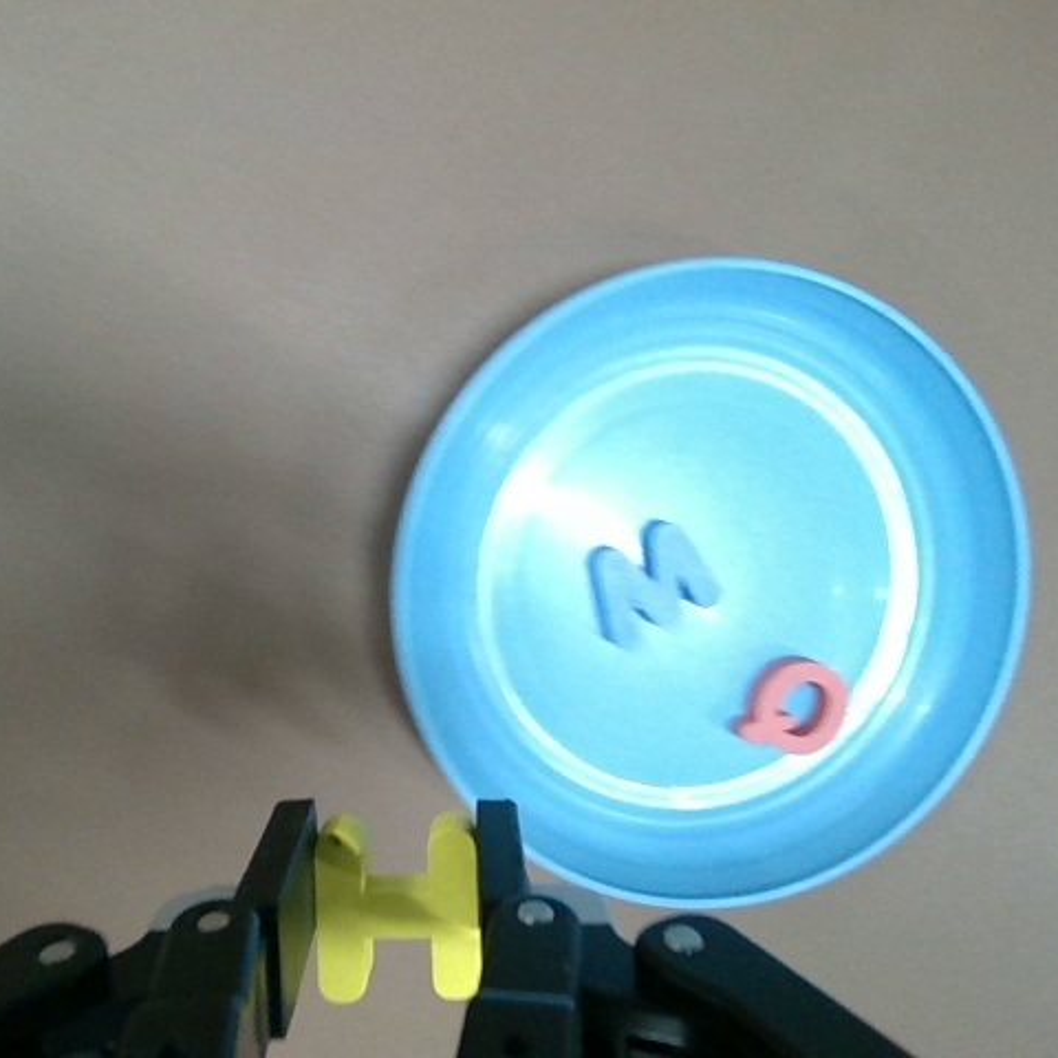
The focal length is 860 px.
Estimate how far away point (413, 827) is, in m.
0.277
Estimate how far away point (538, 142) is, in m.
0.263
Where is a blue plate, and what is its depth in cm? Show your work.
Position in the image: (715, 545)
Endpoints: (393, 583), (1028, 583)
Apparent span = 1028 − 393 = 635 px
Physical span ≈ 19.8 cm
Depth = focal length × physical span ÷ apparent span = 860 × 19.8 ÷ 635 = 26.8 cm
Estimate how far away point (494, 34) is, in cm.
25.9
